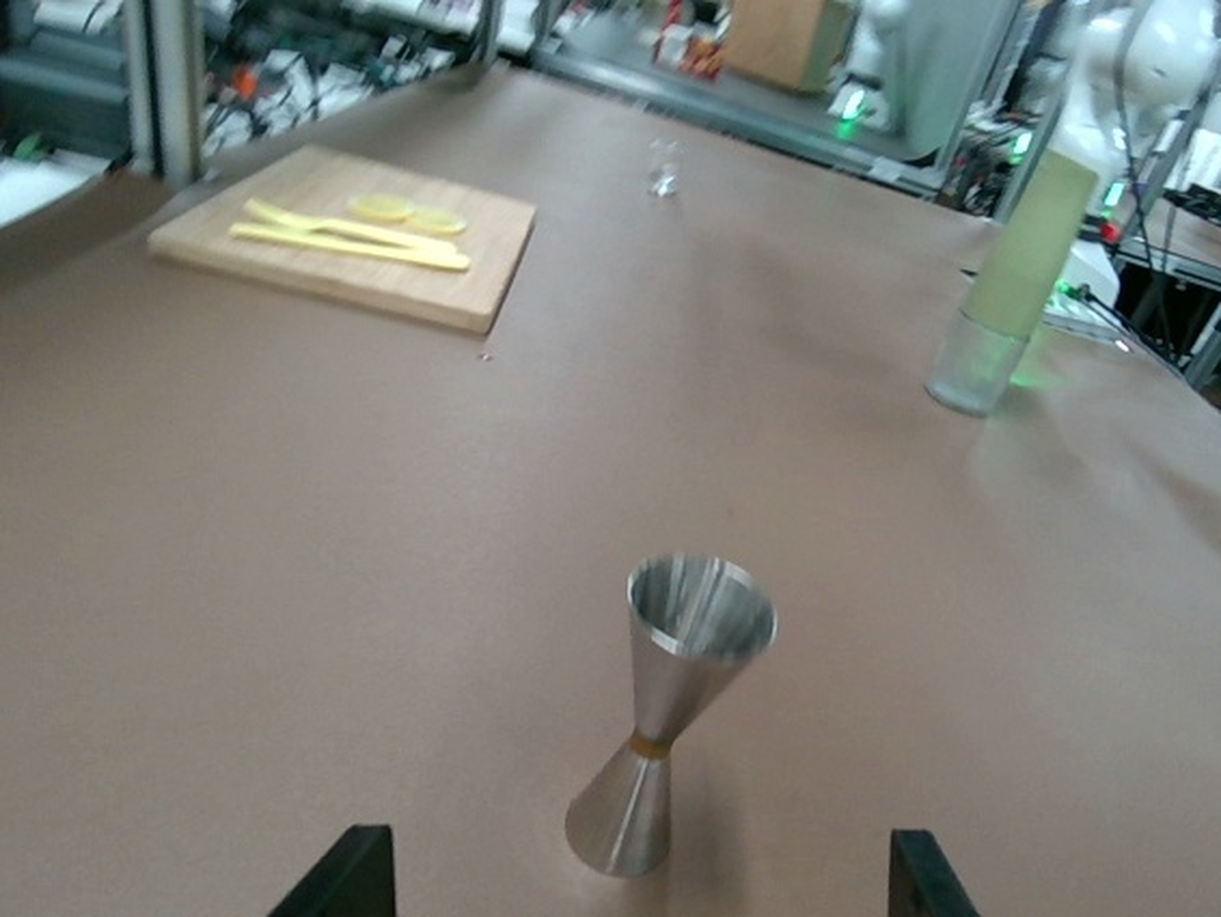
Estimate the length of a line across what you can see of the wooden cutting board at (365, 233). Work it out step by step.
Physical size ~ 24.5 cm
Endpoints: (216, 196), (515, 271)
Size in pixels = sqrt((515 - 216)**2 + (271 - 196)**2) = 308 px
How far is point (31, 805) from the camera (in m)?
0.27
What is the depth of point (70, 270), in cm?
54.6
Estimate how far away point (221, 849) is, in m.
0.27
